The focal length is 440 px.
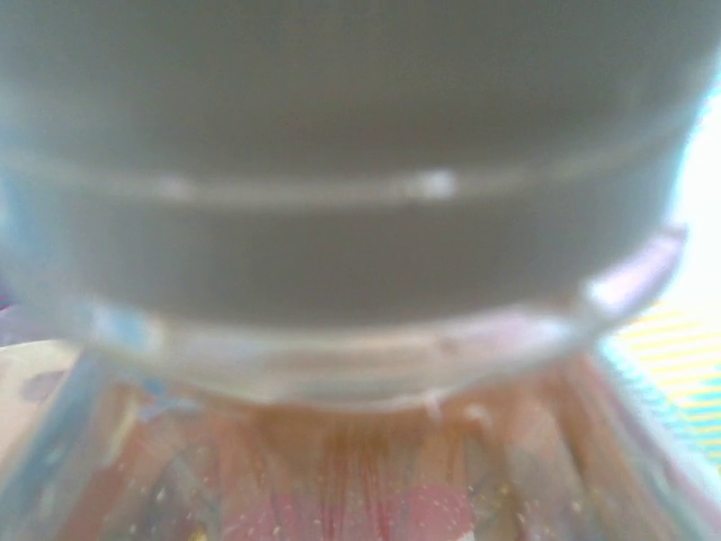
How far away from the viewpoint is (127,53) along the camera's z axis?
114 mm

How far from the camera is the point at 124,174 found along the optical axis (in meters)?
0.135

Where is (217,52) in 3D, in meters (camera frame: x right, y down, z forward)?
(-0.037, -0.060, 0.121)

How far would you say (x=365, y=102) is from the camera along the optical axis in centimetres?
13.7

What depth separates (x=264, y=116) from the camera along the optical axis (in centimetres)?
13.5

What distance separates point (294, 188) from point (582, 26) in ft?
0.330

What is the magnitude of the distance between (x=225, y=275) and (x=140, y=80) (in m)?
0.067

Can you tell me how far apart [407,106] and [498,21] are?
3.5 cm

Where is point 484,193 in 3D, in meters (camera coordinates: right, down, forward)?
(0.045, -0.027, 0.151)

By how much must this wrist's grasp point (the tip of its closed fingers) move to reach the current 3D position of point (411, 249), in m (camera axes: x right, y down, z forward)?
(0.020, -0.043, 0.066)

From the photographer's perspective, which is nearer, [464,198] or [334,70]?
[334,70]

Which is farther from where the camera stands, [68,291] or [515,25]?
[68,291]

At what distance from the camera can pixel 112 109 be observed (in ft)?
0.401

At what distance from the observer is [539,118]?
143mm

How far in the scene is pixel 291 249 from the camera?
0.157m

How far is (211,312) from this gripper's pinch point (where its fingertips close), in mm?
89

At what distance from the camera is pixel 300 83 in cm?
13.1

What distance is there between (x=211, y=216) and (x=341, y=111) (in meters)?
0.055

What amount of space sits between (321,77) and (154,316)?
9.8cm

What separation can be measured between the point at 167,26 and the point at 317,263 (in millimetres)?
84

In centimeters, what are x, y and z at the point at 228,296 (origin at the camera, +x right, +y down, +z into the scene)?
(-4.6, 0.9, 16.1)

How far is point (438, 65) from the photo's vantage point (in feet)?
0.435

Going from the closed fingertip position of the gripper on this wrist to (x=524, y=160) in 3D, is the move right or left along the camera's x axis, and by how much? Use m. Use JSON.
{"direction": "right", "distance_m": 0.056}
